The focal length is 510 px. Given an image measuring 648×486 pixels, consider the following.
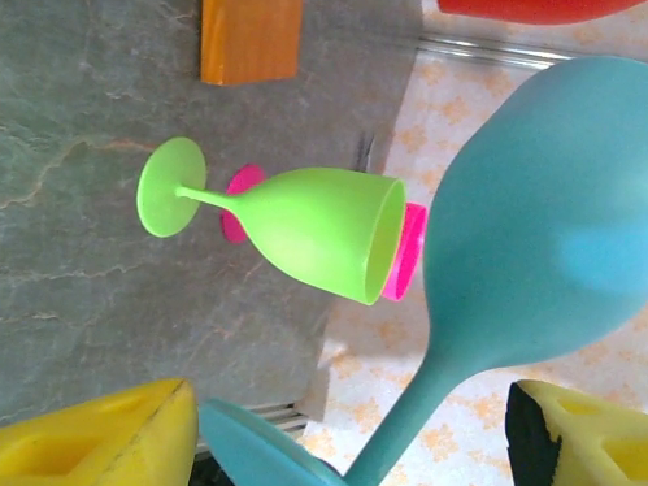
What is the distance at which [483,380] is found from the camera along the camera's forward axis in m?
0.828

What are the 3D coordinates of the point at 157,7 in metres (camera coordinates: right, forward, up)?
(-0.104, 0.317, 0.148)

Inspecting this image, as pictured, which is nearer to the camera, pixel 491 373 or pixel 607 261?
pixel 607 261

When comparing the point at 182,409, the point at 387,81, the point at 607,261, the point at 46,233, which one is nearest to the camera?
the point at 182,409

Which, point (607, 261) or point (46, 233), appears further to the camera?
point (46, 233)

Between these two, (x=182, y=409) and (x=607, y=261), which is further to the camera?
(x=607, y=261)

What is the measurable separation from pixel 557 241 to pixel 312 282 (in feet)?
0.712

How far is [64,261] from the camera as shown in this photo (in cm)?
30.6

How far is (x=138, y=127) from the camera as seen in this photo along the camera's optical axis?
33.2 centimetres

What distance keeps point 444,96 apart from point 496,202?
2.895ft

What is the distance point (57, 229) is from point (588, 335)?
0.277 metres

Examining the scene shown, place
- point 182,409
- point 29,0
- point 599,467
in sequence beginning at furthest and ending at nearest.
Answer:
point 29,0 > point 182,409 > point 599,467

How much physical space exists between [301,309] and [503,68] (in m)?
0.603

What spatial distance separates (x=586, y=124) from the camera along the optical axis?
137 millimetres

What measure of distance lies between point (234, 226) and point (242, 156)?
6.6 cm

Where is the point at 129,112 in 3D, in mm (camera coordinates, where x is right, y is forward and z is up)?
(-122, 321, 82)

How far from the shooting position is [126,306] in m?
0.370

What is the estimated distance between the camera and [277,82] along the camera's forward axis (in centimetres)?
48.3

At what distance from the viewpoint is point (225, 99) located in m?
0.413

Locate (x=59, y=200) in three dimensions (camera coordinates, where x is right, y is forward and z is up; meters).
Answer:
(-0.148, 0.291, 0.024)

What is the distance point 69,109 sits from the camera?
0.280m

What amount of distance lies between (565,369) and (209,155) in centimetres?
66.9

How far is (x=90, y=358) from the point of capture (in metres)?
0.351
